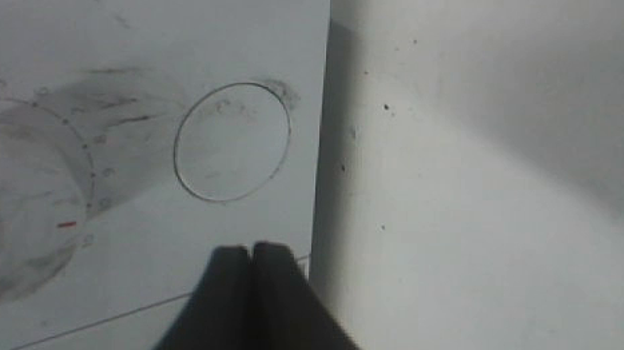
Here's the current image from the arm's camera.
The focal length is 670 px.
| width of the round button at (231,140) in scene (cm) | 3.6 |
| the round button at (231,140) camera range (cm) | 18.4 |
